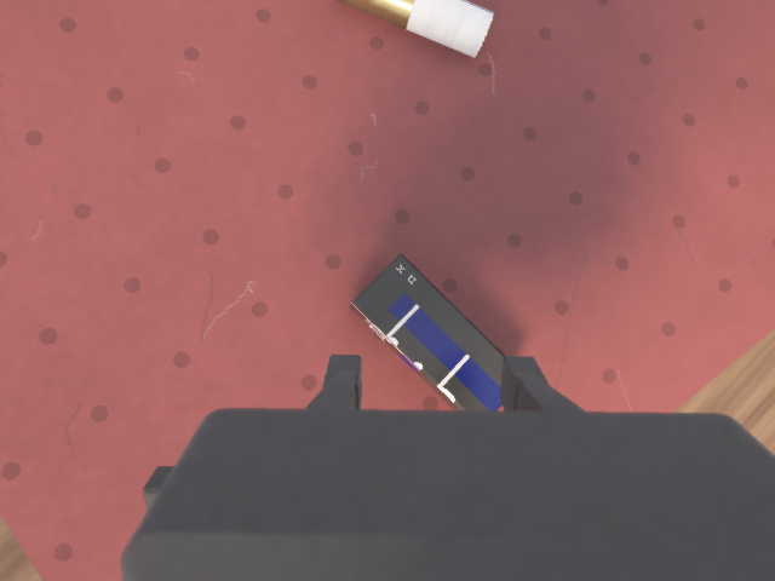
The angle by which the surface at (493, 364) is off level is 0°.
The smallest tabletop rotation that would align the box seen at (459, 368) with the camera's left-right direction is 44°.
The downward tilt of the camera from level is 79°.
